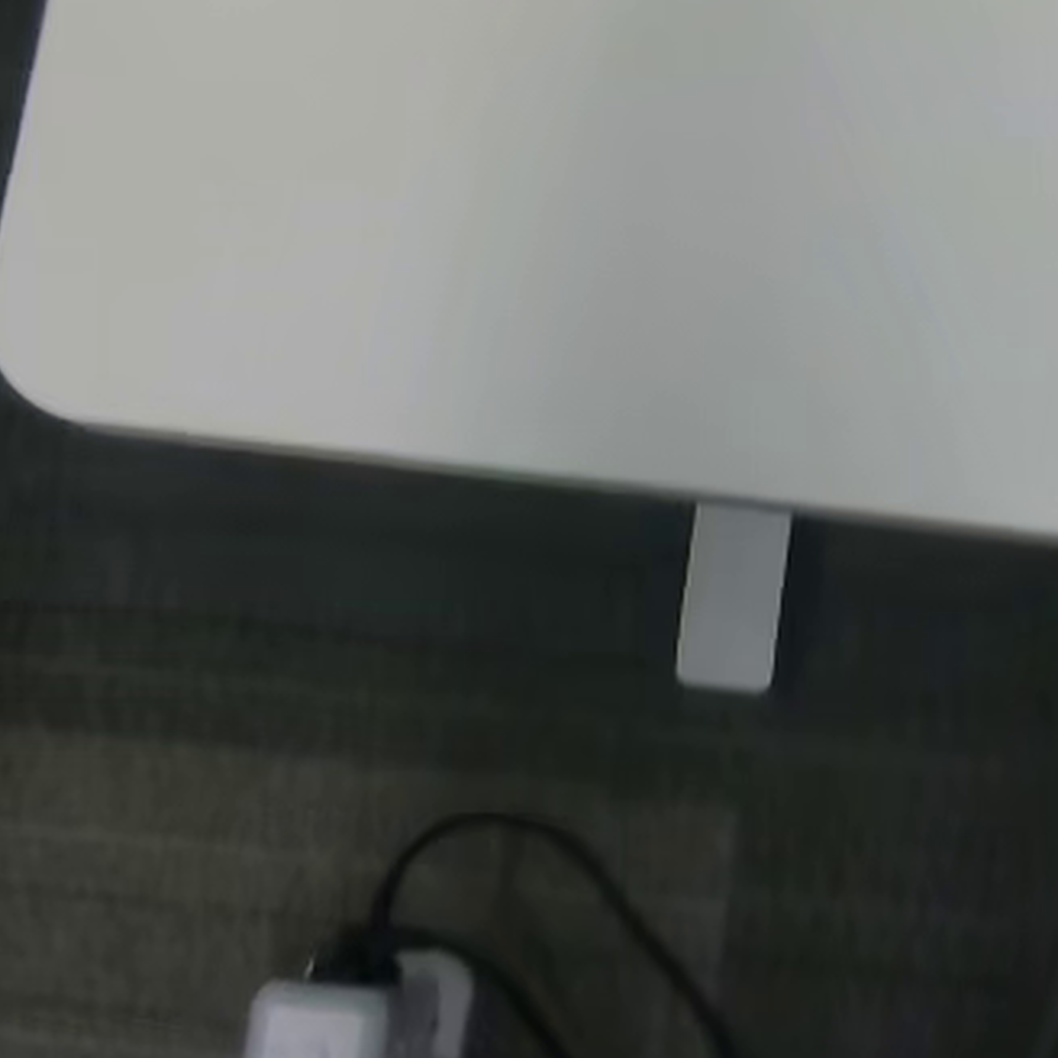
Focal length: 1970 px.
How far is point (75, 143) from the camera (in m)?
0.500
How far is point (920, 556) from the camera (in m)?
1.412
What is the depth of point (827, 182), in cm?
48.7
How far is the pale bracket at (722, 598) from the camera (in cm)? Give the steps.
True size ≈ 6.8 cm
Opposite edges: (685, 594), (781, 605)
Size in pixels = √((781 − 685)² + (605 − 594)²) = 97 px
Depth = focal length × true size ÷ size in pixels = 1970 × 6.8 ÷ 97 = 138.1 cm
